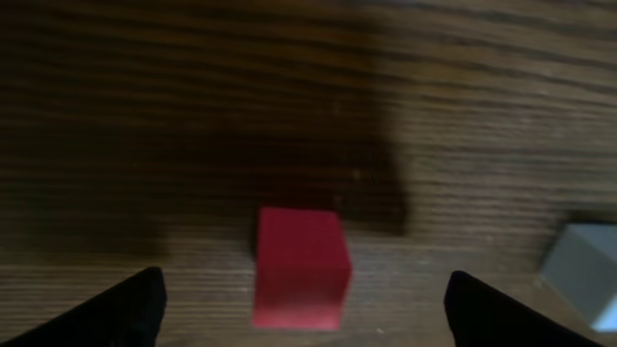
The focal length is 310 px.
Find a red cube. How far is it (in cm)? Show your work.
Location: (303, 255)
Opposite edges: (299, 328), (307, 210)
Apparent size = sqrt((307 - 299)**2 + (328 - 210)**2) = 118 px
True size ~ 3.5 cm
Distance = focal length * true size / apparent size = 310 * 3.5 / 118 = 9.2 cm
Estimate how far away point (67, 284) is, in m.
0.112
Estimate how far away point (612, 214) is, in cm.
11.7
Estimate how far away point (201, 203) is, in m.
0.102
